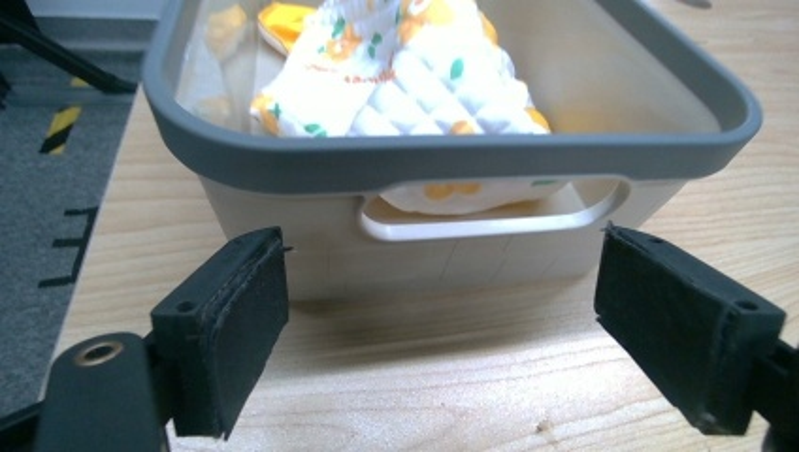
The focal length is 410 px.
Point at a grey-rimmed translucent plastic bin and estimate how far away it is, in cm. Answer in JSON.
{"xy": [652, 115], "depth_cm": 17.6}
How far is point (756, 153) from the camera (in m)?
0.283
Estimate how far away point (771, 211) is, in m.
0.244
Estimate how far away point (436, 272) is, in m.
0.159
